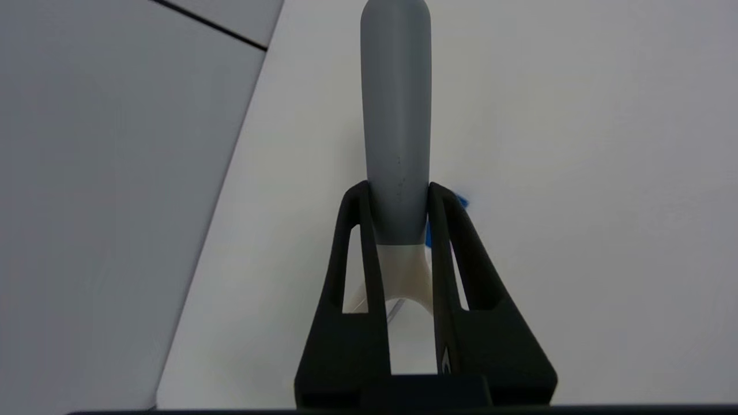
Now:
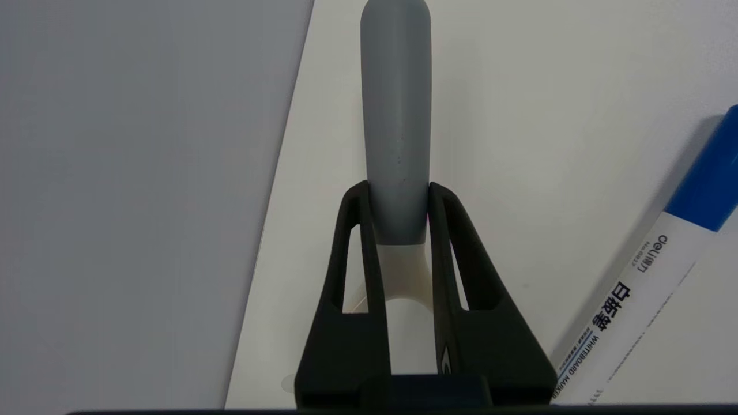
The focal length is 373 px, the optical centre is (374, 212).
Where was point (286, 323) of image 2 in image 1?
[221, 288]
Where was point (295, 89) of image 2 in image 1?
[239, 131]
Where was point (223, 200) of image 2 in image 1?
[183, 202]
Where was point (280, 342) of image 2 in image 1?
[216, 301]
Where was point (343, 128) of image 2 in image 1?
[268, 164]
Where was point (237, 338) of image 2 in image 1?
[184, 297]
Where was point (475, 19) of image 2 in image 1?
[348, 116]
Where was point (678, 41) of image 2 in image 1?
[438, 155]
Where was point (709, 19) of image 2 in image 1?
[450, 148]
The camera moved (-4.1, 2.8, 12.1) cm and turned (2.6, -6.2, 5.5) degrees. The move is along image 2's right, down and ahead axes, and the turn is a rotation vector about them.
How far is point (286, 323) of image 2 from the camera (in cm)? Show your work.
Same point in image 1: (221, 288)
Lens distortion: small
Without the rotation = (221, 288) rotated by (-2.6, 6.2, -5.5) degrees = (273, 315)
Shift in x = 273 - 286 = -13 px
Pixels from centre = 273 - 374 = -101 px
Depth = (focal length * move right - pixels from centre * move ahead) / shift = (373 * (-4.1) - (-101) * 12.1) / (-13) = (-1529.3 - (-1222.1)) / (-13) = -307.2 / (-13) = 23.6 cm
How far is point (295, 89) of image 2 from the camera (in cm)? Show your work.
Same point in image 1: (239, 131)
Lens distortion: small
Without the rotation = (239, 131) rotated by (-2.6, 6.2, -5.5) degrees = (278, 162)
Shift in y = 162 - 89 = 73 px
Pixels from centre = 162 - 212 = -50 px
Depth = (focal length * move down - pixels from centre * move ahead) / shift = (373 * 2.8 - (-50) * 12.1) / 73 = (1044.4 - (-605)) / 73 = 1649.4 / 73 = 22.6 cm
